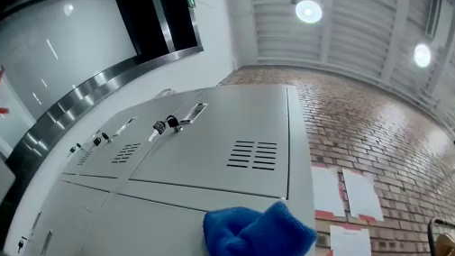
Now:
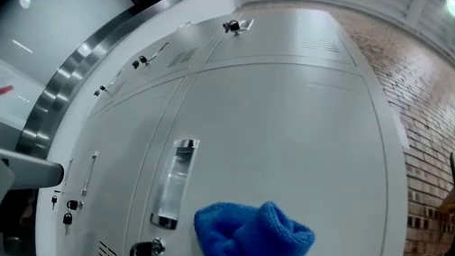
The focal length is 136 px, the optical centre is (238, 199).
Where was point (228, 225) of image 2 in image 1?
moved
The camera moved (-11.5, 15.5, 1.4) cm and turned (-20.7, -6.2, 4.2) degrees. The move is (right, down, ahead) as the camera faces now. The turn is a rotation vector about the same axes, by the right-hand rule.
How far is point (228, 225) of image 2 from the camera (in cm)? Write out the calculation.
Match in image 1: it moved, so can't triangulate
Estimated depth: about 11.0 cm
